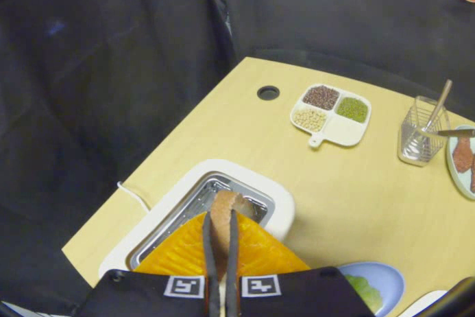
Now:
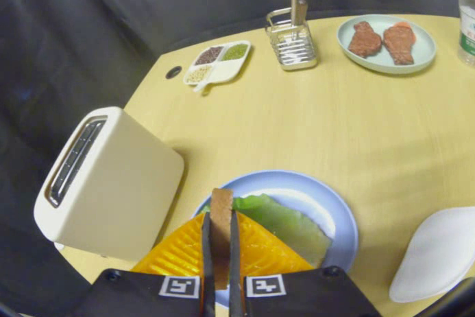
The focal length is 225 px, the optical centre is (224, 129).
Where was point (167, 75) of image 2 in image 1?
[259, 93]
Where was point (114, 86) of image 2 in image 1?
[180, 70]
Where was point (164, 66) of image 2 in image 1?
[252, 77]
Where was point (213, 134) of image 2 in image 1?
[319, 207]
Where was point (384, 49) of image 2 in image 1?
[470, 170]
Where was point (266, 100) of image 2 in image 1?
[377, 186]
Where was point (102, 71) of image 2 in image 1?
[173, 51]
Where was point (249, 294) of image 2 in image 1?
on the gripper
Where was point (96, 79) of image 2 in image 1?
[162, 58]
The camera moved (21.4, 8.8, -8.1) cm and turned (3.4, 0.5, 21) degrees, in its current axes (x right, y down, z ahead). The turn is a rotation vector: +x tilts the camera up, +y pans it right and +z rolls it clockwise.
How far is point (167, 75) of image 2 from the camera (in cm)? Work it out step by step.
Same point in image 1: (259, 93)
Lens distortion: too large to triangulate
Estimated depth ~ 63.4 cm
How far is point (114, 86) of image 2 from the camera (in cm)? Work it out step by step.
Same point in image 1: (180, 70)
Lens distortion: too large to triangulate
Estimated depth ~ 77.3 cm
